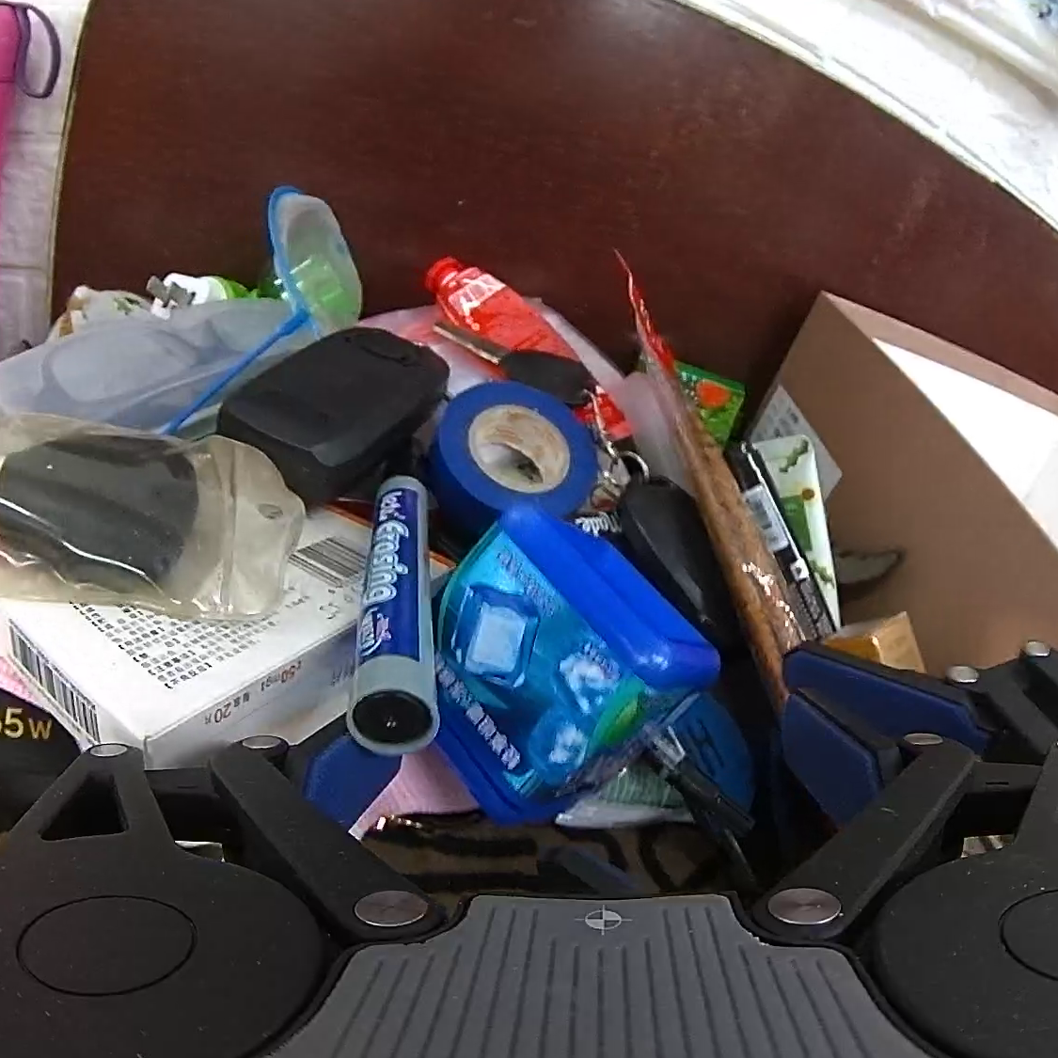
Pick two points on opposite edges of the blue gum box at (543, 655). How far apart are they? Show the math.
Physical size ≈ 5.6 cm
Edge pixels: (458, 565), (631, 748)
Size in pixels = sqrt((631 - 458)^2 + (748 - 565)^2) = 252 px
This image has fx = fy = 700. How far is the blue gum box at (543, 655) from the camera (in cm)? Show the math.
Depth = focal length * physical size / size in pixels = 700 * 5.6 / 252 = 15.6 cm
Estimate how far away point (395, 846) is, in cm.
17.3
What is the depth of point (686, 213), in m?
0.33
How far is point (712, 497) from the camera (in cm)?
22.9
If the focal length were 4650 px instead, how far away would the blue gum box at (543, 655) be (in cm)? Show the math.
Depth = focal length * physical size / size in pixels = 4650 * 5.6 / 252 = 103.3 cm
